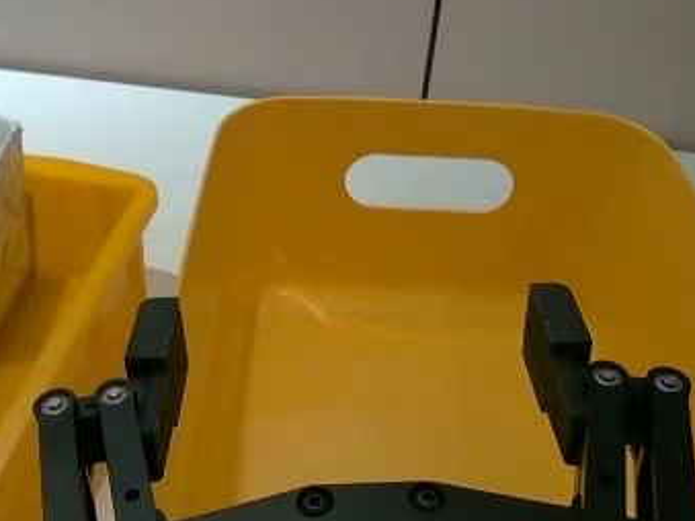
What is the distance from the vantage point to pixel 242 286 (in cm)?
39.3

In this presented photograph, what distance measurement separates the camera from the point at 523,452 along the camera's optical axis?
35.6cm

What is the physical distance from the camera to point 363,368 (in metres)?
0.383

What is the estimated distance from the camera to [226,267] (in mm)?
366

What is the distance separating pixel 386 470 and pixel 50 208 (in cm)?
19.7

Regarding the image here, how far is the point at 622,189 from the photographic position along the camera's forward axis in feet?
1.147

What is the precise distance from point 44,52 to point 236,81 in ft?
0.442

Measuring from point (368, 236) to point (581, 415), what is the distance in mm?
243

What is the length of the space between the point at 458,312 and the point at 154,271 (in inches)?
6.22

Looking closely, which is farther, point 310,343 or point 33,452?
point 310,343

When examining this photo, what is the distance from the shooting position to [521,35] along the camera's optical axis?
46.1 cm

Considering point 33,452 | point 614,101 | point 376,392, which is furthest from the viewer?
point 614,101

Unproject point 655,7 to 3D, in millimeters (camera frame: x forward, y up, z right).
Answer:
(436, 139, 169)

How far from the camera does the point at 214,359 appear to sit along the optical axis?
13.88 inches

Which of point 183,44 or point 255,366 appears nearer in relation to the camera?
point 255,366

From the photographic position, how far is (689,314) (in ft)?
0.987

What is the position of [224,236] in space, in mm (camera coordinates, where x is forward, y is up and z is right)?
(352, 11, -54)

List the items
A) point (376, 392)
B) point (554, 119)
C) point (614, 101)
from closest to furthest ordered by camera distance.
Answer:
point (554, 119) → point (376, 392) → point (614, 101)

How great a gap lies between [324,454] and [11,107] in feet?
1.049

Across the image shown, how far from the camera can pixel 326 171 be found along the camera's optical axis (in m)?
0.364

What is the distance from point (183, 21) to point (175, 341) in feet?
1.213

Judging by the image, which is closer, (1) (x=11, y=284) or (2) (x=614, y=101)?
(1) (x=11, y=284)

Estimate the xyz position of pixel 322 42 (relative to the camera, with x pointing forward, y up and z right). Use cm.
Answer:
(48.5, 13.4, -1.5)
